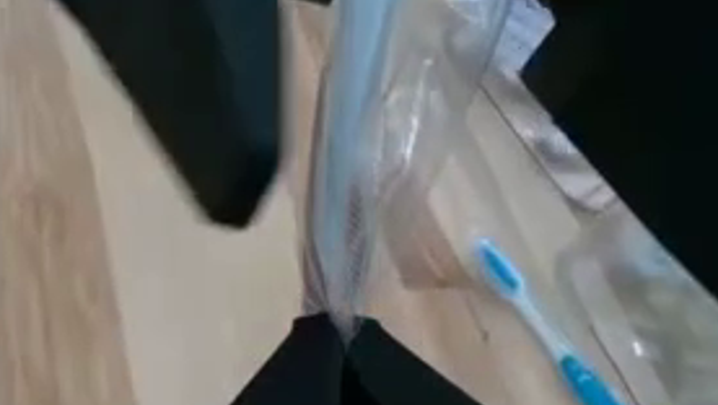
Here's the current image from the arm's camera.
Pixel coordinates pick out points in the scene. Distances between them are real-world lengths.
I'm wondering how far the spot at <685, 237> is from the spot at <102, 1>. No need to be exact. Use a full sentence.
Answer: The Euclidean distance from the spot at <102, 1> to the spot at <685, 237> measures 8 cm.
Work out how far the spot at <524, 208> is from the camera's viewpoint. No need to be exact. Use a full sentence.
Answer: As far as I can tell, the spot at <524, 208> is 45 cm from the camera.
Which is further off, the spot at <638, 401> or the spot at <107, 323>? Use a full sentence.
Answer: Between the spot at <638, 401> and the spot at <107, 323>, the greater distance from the camera belongs to the spot at <638, 401>.
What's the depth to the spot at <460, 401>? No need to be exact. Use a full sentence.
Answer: Along the camera's viewing axis, the spot at <460, 401> is 8 cm out.
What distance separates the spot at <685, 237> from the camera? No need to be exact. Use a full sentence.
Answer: The spot at <685, 237> lies at roughly 11 cm from the camera.
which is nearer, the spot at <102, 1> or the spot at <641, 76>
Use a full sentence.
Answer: Between the spot at <102, 1> and the spot at <641, 76>, the one that comes first in depth is the spot at <102, 1>.
